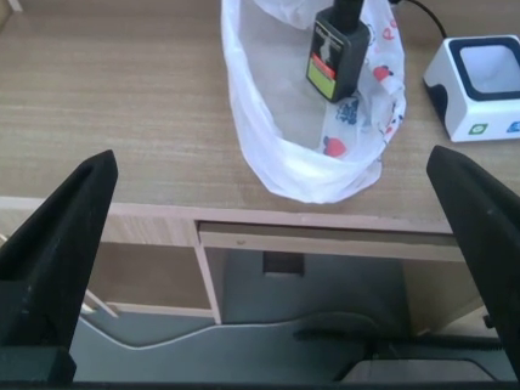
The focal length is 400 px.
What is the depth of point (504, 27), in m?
0.577
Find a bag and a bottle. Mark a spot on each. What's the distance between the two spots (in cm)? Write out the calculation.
Bag: pixel (337, 134), depth ≈ 45.8 cm
Bottle: pixel (343, 37), depth ≈ 41.7 cm
Difference in the image plane ≈ 9.7 cm
Depth difference = 45.8 - 41.7 = 4.1 cm
Straight-line distance = √(difference in the image plane² + depth difference²) = √(9.7² + 4.1²) = 10.5 cm
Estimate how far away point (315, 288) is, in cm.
106.5
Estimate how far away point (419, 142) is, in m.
0.462
